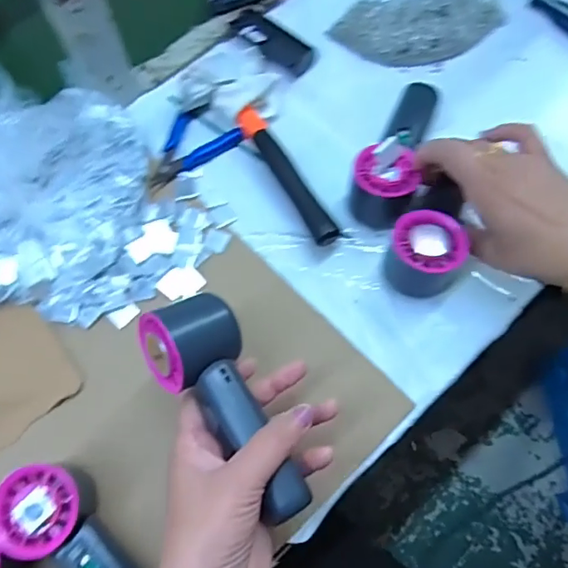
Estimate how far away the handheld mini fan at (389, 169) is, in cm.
47.5
